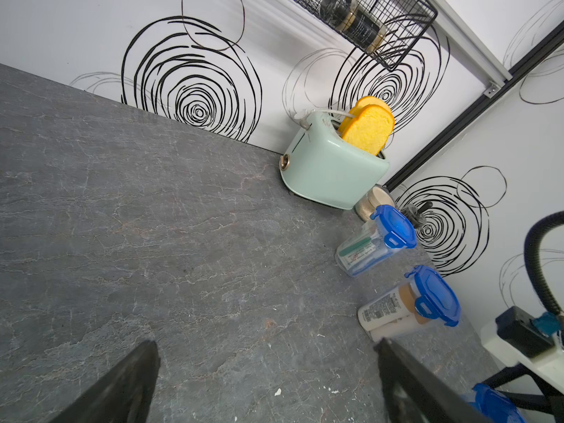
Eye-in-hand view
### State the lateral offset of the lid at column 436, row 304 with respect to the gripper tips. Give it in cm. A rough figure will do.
25 right

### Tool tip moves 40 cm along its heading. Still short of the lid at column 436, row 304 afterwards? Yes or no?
No

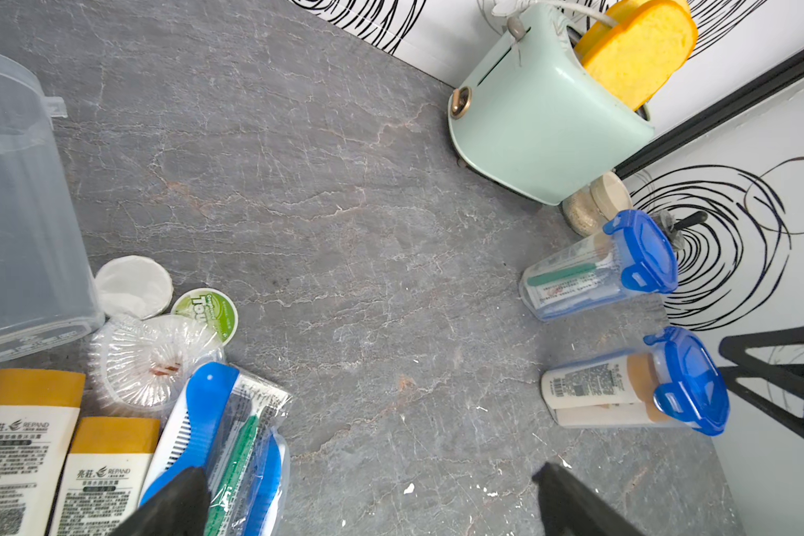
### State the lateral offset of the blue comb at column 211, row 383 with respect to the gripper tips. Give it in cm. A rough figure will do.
11 left

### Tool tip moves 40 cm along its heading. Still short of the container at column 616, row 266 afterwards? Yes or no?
No

